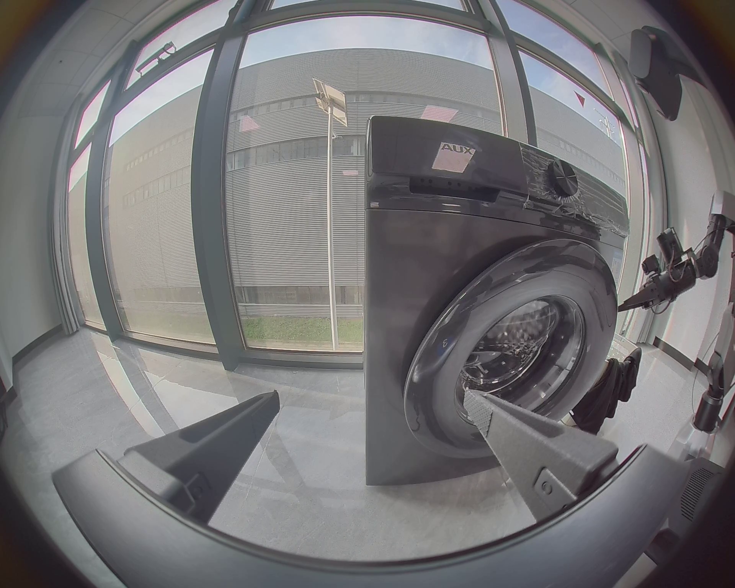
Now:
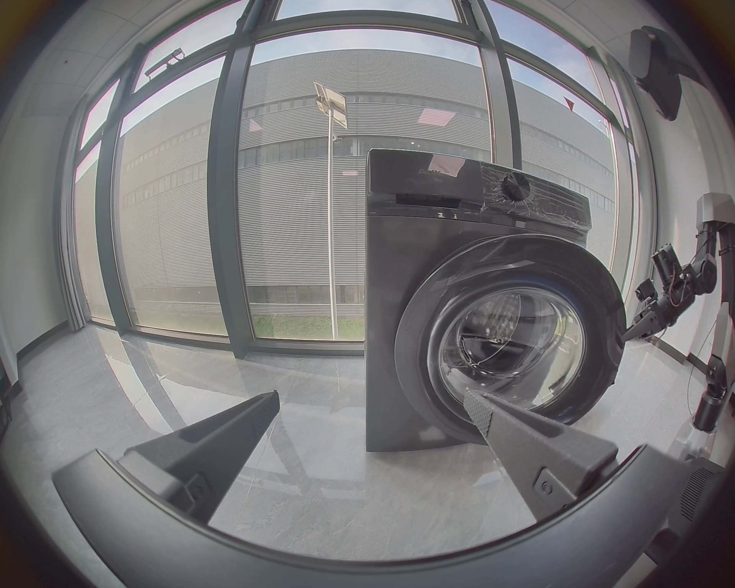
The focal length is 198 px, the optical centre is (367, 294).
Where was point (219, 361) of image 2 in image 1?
[209, 373]
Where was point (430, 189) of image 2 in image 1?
[459, 172]
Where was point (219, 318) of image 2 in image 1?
[208, 325]
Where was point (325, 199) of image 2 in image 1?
[324, 199]
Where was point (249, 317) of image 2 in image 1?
[238, 323]
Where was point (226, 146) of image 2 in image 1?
[214, 139]
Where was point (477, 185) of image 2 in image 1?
[515, 169]
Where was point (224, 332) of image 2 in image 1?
[212, 340]
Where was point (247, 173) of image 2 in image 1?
[235, 169]
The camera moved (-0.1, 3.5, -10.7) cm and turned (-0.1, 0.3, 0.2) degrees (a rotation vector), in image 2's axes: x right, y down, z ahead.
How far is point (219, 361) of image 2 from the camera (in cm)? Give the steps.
Same point in image 1: (209, 373)
Lens distortion: too large to triangulate
Depth by eye ≈ 96.8 cm
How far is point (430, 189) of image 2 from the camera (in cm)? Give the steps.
Same point in image 1: (459, 172)
Lens distortion: too large to triangulate
Depth by eye ≈ 30.5 cm
